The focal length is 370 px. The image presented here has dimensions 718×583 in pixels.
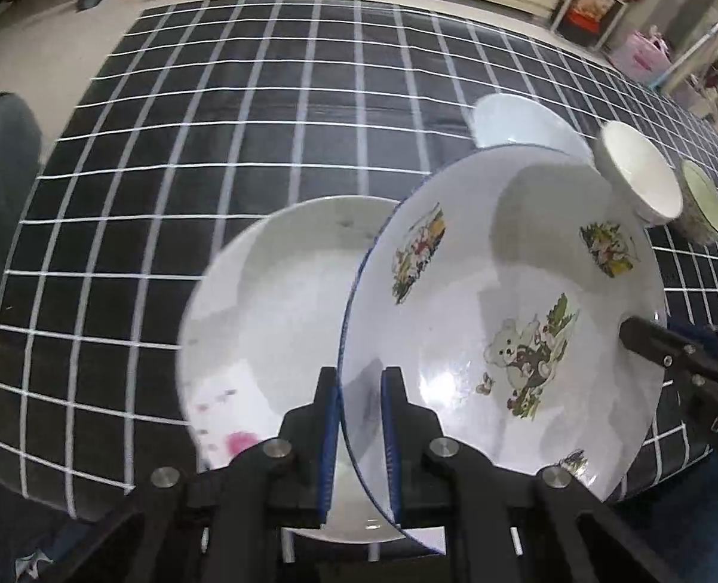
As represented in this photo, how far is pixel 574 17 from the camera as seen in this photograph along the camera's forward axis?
117.7cm

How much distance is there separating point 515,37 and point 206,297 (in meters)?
0.533

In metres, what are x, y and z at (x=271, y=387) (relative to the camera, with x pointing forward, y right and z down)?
(0.204, -0.051, 0.056)

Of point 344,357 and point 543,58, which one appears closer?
point 344,357

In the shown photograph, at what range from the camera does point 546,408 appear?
0.522 feet

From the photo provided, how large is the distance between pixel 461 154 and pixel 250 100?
0.197 metres

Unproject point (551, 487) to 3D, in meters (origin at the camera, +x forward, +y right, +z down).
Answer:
(0.063, 0.041, 0.042)

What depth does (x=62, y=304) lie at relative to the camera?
0.208m

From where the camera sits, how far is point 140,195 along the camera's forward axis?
246 mm

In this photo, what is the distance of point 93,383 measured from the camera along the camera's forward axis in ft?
0.642

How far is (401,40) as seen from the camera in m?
0.354

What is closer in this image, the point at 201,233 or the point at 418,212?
the point at 418,212

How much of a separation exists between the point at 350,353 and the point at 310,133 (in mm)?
230

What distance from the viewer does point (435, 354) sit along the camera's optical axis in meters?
0.148

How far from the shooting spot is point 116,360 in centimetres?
20.4

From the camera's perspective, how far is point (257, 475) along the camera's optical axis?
0.225ft

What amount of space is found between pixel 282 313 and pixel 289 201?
0.089m

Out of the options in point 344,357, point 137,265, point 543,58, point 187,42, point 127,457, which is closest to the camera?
point 344,357

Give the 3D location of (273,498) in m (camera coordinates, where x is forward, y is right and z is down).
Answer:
(0.067, -0.018, 0.044)

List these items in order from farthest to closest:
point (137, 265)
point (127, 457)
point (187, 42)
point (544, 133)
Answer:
point (187, 42)
point (544, 133)
point (137, 265)
point (127, 457)

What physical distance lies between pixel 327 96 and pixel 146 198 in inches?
7.23

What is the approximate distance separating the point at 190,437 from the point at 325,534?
10.4cm

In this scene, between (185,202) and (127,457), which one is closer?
(127,457)
